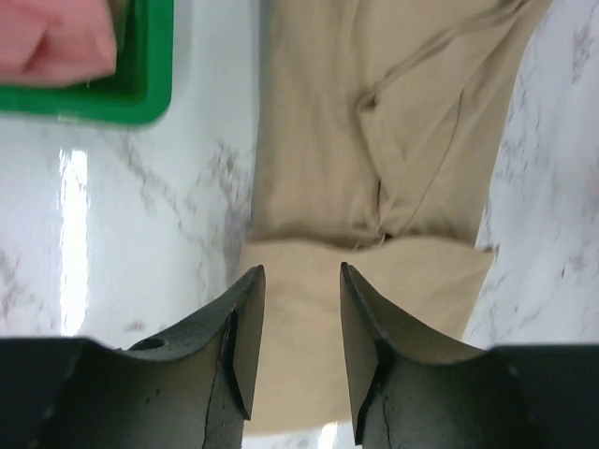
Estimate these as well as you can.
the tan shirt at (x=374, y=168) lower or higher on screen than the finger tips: Higher
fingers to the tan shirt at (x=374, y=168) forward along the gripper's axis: 0.152 m
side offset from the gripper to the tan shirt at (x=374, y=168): Right: 0.061 m
